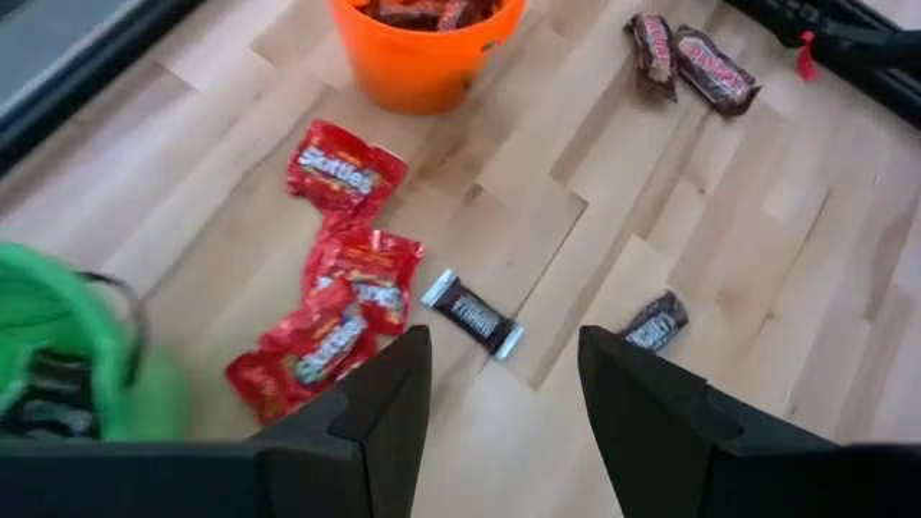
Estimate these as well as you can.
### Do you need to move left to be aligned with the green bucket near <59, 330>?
Yes.

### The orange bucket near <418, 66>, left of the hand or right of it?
left

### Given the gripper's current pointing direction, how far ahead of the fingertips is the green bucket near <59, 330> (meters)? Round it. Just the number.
0.15

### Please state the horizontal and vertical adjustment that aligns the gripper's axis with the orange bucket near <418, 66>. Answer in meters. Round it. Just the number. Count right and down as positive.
[-0.04, -0.07]

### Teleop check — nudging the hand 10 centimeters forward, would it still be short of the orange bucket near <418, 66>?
Yes.

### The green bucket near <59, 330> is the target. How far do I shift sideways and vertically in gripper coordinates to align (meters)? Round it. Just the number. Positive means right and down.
[-0.26, 0.08]

